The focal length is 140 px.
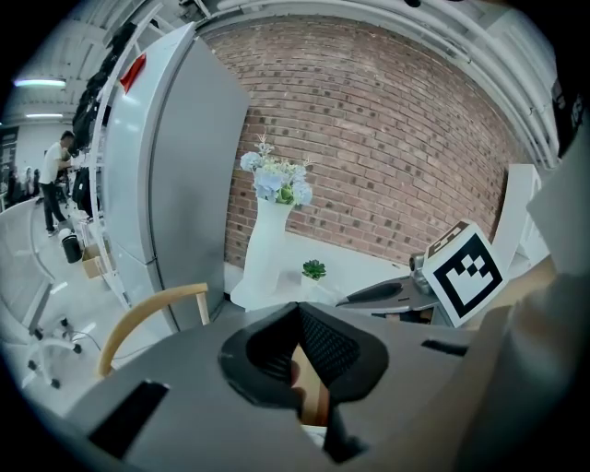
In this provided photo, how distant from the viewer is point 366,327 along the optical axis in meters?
0.066

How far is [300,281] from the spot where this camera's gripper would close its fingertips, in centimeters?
34.0

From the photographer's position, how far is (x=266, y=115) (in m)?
0.690

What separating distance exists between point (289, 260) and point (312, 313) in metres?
0.466

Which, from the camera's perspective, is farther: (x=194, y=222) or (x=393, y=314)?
(x=194, y=222)

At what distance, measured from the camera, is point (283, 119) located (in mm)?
687

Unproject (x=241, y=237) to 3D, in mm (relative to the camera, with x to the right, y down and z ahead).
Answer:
(-396, 18, 948)

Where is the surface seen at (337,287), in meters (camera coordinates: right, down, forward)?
(0.141, 0.180, 0.452)

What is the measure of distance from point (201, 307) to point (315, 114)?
3.521 feet

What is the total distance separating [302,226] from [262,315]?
785 millimetres

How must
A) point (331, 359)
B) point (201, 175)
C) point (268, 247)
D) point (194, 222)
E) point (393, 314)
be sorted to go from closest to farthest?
1. point (331, 359)
2. point (393, 314)
3. point (268, 247)
4. point (201, 175)
5. point (194, 222)

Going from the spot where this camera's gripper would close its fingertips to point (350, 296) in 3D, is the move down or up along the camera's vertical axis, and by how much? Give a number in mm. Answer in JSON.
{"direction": "down", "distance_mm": 38}

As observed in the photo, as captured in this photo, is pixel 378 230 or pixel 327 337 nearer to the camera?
pixel 327 337

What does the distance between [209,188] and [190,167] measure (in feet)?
0.545

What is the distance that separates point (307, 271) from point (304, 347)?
30.1 cm

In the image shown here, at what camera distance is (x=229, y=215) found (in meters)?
0.911

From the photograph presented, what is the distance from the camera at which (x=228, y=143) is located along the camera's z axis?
2.031 ft

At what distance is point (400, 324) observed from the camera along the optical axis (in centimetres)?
6.3

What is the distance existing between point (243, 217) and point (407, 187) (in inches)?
41.71

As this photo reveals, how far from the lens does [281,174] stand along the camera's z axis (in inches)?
9.23

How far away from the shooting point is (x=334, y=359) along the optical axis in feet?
0.208

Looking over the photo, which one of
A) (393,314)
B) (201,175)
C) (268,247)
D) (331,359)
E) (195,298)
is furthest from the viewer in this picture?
(195,298)

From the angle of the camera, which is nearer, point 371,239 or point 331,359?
point 331,359

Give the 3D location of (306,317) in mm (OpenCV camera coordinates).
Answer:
(7, 59, 91)

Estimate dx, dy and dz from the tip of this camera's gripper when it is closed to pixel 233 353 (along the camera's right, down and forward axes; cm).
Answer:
(-3.5, -0.3, -6.4)

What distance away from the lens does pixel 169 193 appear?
15.51 inches

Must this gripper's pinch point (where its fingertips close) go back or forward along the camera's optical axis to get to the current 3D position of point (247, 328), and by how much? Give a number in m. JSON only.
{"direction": "back", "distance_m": 0.044}
